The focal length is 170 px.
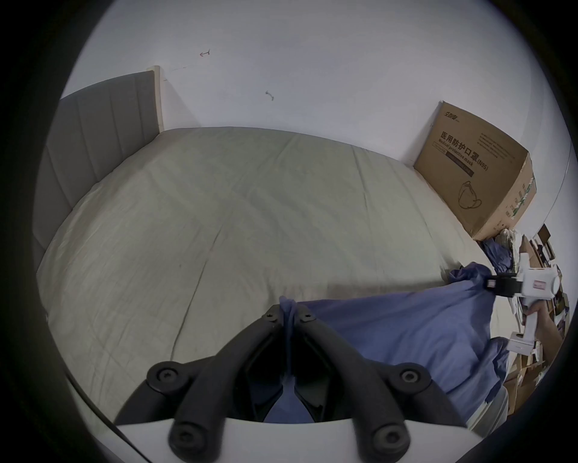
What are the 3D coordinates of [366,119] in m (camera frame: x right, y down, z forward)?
(0.392, -0.575, 0.693)

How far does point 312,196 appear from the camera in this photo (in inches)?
14.82

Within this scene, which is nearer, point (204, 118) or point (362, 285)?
point (362, 285)

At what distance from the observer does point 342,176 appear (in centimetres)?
47.8

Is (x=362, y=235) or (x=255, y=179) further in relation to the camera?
(x=255, y=179)

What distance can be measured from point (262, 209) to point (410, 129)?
0.99m

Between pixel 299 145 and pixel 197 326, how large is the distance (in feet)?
2.11

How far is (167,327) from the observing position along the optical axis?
0.15 m

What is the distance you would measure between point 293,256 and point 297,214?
0.317 ft

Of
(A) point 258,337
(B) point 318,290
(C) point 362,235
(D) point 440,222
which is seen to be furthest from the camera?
(D) point 440,222

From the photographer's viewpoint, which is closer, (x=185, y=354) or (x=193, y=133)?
(x=185, y=354)

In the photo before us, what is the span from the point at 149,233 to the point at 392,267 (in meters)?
0.45

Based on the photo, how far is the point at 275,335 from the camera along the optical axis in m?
0.08

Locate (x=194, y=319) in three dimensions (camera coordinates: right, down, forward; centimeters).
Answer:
(-11.7, 10.7, 17.2)

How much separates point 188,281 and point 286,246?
158 millimetres

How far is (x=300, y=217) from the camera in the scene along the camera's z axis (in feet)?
1.06

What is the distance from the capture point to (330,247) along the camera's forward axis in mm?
287

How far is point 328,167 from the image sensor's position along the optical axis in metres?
0.50

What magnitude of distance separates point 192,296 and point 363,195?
44.4cm

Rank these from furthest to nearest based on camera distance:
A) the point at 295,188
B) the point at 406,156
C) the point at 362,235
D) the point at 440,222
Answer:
the point at 406,156 → the point at 440,222 → the point at 295,188 → the point at 362,235

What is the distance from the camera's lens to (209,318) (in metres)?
0.18

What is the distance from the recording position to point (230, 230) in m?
0.28

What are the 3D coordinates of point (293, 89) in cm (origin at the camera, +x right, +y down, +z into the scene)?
(1.6, -64.7, 60.3)
